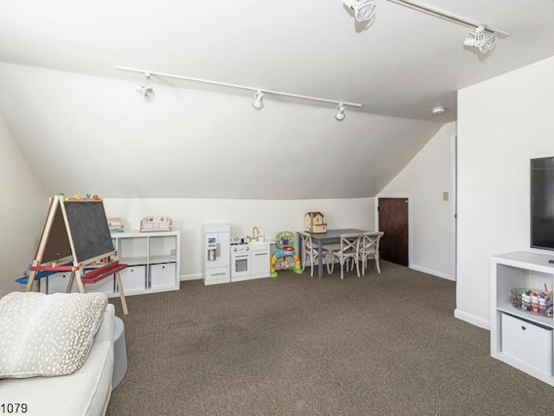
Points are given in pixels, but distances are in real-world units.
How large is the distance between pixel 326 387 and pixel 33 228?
4029 millimetres

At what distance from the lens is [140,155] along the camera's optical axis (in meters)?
3.88

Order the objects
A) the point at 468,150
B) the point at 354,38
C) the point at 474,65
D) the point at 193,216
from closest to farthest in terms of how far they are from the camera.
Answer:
the point at 354,38 → the point at 474,65 → the point at 468,150 → the point at 193,216

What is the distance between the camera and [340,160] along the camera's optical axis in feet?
15.6

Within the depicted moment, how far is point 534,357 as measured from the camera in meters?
2.12

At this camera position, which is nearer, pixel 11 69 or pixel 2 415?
pixel 2 415

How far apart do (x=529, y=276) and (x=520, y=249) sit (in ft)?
0.80

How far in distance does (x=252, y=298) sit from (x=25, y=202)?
3.01 m

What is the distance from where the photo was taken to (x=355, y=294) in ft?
13.0

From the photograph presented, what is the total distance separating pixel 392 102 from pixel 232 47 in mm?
2079

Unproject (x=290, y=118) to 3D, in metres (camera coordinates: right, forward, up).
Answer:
(0.17, 3.75, 1.15)

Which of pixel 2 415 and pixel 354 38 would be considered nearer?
pixel 2 415

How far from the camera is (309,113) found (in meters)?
3.74

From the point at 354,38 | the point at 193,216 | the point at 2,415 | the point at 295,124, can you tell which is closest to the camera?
the point at 2,415

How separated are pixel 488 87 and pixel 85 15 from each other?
341cm

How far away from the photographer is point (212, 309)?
3564 millimetres

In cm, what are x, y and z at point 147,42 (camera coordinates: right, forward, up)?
(-95, 218, 121)

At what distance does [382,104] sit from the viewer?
3.48 m

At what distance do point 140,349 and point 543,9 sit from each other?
12.7 feet

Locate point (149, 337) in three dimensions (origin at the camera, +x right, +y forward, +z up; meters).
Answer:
(-1.21, 2.84, -1.23)

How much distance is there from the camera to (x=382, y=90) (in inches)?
120

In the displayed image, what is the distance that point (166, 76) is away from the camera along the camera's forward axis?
275 centimetres

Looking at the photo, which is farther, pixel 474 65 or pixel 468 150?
pixel 468 150
